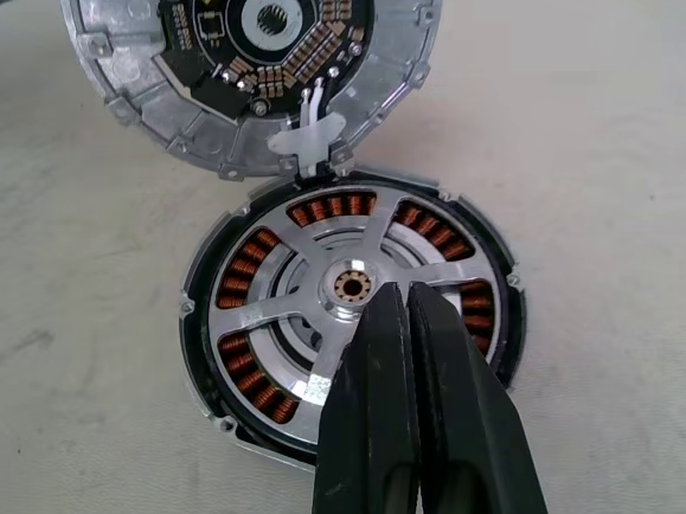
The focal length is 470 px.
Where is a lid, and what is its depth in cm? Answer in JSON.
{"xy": [257, 58], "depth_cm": 12.2}
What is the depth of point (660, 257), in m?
0.160
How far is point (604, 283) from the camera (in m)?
0.155
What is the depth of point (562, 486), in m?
0.123
